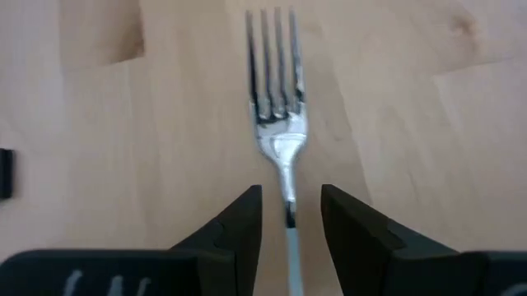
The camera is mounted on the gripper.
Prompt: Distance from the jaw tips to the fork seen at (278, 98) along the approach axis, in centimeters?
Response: Around 3.7 cm forward.

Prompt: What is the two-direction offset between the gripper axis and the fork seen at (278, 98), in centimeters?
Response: It's 0.5 cm left and 3.3 cm up in the gripper's frame.

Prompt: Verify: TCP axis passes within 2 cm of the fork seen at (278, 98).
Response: no

